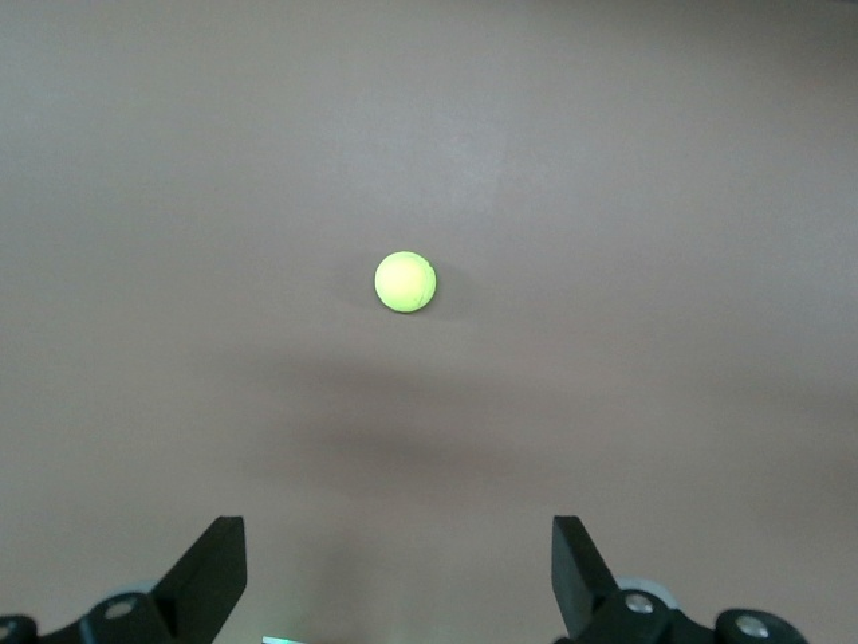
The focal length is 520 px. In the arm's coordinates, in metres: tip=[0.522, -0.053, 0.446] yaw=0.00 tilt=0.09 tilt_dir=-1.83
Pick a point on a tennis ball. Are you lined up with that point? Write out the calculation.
Tennis ball: pixel (404, 274)
Going straight down, the gripper lands at: (433, 313)
Error right in the image ≈ -0.029 m
Error up in the image ≈ 0.049 m
Image right, in the arm's axes = (cos(yaw), sin(yaw)) = (cos(0.00), sin(0.00)) = (1.000, 0.000)
Image up, in the arm's axes = (-sin(yaw), cos(yaw)) = (0.000, 1.000)
Move = error right × image right + error up × image up = -0.029 × (1.000, 0.000) + 0.049 × (0.000, 1.000) = (-0.029, 0.049) m
Goal = tip + move = (0.522, -0.053) + (-0.029, 0.049) = (0.493, -0.004) m
Length of the move = √((-0.029)² + 0.049²) = 0.057 m
Lined up (within 0.02 m)? 0.057 ≥ 0.02, so no
